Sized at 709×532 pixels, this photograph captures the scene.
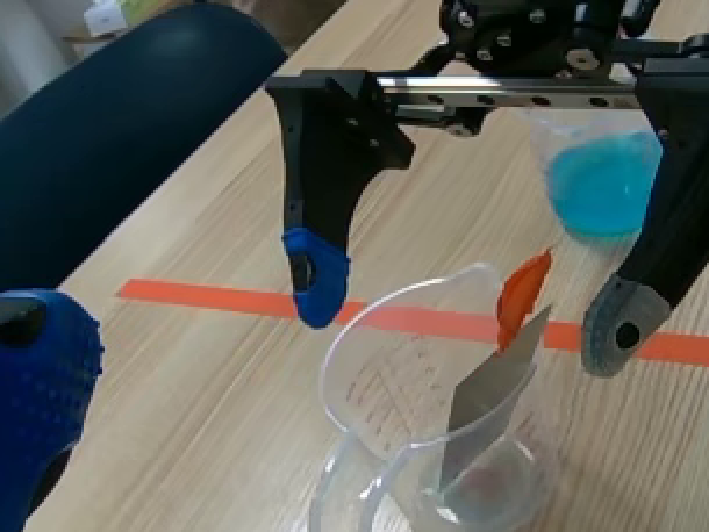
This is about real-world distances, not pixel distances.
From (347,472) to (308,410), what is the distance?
15.5 centimetres

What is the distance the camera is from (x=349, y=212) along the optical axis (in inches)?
13.16

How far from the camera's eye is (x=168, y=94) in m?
0.882

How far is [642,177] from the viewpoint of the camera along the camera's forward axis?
497 mm

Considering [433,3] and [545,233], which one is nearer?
[545,233]

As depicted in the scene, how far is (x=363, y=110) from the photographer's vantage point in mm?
325

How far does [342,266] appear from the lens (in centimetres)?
32.4

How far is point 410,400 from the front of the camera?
425mm

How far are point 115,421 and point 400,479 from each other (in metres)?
0.252

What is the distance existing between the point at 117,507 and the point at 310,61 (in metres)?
0.513

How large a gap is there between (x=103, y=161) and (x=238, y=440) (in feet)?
1.386

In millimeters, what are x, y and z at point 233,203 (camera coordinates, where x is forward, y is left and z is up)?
(707, 92, 48)

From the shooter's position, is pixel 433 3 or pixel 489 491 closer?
pixel 489 491

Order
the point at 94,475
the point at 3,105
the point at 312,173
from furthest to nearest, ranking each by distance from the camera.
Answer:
the point at 3,105
the point at 94,475
the point at 312,173

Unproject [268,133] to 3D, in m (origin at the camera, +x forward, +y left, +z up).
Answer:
(0.783, 0.072, 0.112)

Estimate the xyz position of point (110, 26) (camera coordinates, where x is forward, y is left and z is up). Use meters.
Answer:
(2.328, 0.610, 0.600)

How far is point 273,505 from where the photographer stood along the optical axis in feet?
1.479

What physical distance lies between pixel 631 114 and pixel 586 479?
20.0 centimetres

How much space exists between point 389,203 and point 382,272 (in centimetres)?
7.7

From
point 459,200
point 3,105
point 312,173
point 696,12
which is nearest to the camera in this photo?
point 312,173

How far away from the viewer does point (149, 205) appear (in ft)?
2.466

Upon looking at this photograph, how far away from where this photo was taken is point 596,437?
0.415m

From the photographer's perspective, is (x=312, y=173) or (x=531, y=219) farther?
(x=531, y=219)
